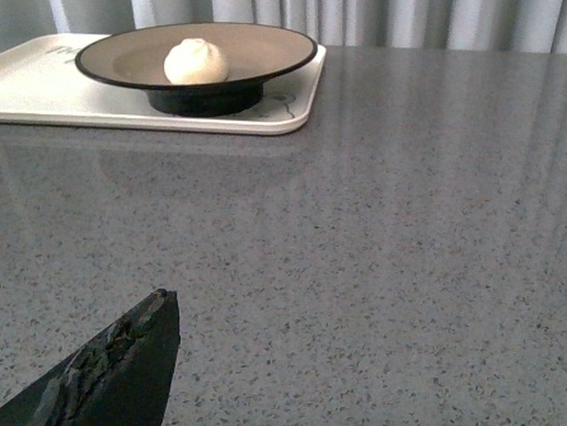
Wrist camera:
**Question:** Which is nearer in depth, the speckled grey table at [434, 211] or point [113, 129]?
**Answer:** the speckled grey table at [434, 211]

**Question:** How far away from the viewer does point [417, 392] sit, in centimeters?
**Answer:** 21 centimeters

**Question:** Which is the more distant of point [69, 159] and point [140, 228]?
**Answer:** point [69, 159]

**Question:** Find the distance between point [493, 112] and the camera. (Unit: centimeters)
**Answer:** 48 centimeters

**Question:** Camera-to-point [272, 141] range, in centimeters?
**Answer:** 43 centimeters

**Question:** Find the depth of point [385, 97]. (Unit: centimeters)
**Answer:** 52 centimeters

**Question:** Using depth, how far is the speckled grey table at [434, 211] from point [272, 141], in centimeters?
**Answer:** 16 centimeters

